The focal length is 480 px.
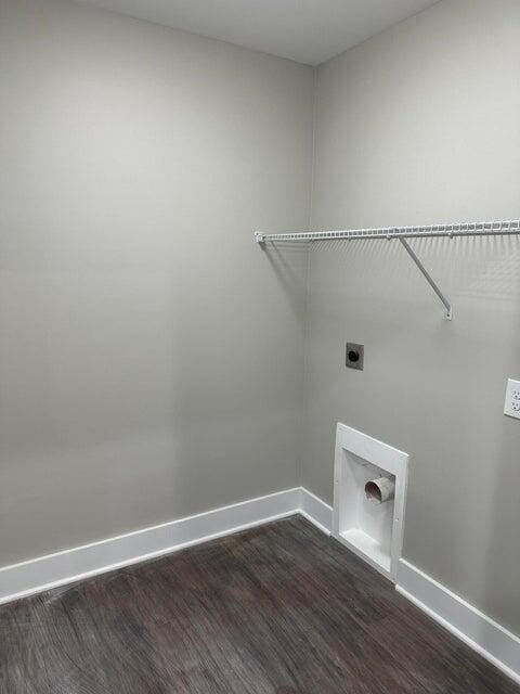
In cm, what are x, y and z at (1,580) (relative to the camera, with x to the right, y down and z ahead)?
(-101, 91, 187)

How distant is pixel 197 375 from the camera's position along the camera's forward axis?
2.18 m

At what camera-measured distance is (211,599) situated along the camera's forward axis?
1931 mm

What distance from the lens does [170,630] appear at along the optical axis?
176 centimetres

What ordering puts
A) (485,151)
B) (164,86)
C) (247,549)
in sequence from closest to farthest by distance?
(485,151)
(164,86)
(247,549)

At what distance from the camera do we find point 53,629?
175 centimetres

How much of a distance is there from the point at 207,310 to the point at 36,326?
27.8 inches

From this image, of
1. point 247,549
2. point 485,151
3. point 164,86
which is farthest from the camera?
point 247,549

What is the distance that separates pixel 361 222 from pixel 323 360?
0.68 m

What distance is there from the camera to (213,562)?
85.1 inches

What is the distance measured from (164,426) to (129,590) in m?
0.68

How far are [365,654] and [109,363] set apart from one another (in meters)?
1.44

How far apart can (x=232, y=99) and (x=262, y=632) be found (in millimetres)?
2151

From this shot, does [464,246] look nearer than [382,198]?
Yes

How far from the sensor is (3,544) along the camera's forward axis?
1869 mm

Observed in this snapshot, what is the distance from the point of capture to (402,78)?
1825mm

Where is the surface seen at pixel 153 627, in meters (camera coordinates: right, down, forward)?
(-0.40, 1.04, 1.77)

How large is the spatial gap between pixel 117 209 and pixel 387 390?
4.33ft

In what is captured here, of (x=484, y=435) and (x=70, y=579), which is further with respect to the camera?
(x=70, y=579)

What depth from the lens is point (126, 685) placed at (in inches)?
60.3

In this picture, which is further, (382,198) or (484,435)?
(382,198)

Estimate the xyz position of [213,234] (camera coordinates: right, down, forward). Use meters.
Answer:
(-0.20, -0.50, 2.11)

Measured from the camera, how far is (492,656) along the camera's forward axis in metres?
1.64
